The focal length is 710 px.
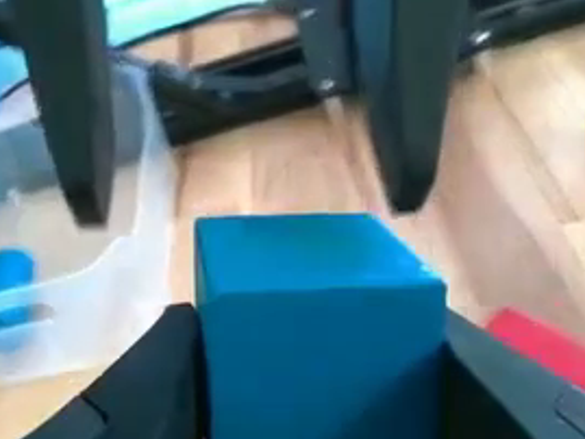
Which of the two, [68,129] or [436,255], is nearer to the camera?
[68,129]

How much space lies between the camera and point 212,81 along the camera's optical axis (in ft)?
1.692

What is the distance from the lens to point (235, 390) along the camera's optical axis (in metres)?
0.088

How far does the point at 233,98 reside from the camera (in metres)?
0.516

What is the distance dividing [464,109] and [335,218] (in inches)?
15.07

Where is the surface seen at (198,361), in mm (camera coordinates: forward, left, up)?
(92, 12, -19)

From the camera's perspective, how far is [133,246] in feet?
1.224

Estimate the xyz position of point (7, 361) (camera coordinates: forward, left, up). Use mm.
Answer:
(389, 162, -81)

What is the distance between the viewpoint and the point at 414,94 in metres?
0.092

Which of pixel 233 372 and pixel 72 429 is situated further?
pixel 233 372

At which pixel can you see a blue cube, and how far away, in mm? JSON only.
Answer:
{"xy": [316, 348], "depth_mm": 87}

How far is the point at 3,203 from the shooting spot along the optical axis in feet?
1.724

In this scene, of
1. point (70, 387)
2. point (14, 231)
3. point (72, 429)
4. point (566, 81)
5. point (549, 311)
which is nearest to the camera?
point (72, 429)

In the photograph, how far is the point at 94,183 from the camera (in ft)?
0.310

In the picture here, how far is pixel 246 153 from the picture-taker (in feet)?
1.648

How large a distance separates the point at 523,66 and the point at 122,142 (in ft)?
0.938

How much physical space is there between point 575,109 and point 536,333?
180 mm

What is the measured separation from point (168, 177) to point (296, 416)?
0.412m
